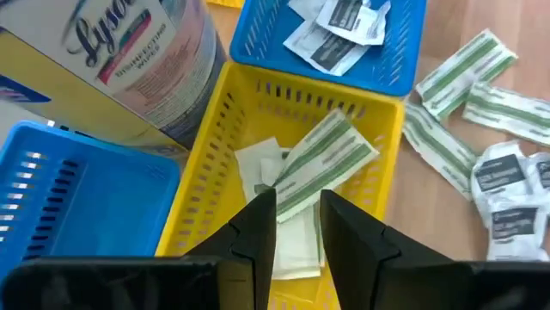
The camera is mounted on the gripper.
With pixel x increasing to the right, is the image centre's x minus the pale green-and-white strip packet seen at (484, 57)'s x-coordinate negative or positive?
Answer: negative
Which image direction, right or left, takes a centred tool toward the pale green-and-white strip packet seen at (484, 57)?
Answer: right
